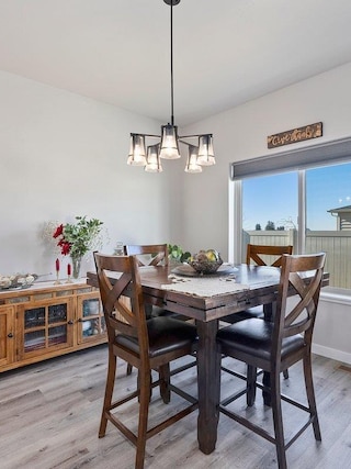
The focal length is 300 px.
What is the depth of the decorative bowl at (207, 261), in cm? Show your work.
Edges: (188, 262), (222, 262)
Physical span: about 22.1 cm
Apparent span = 222 - 188 = 34 px
Depth = focal length * physical span / apparent span = 300 * 22.1 / 34 = 195.0 cm
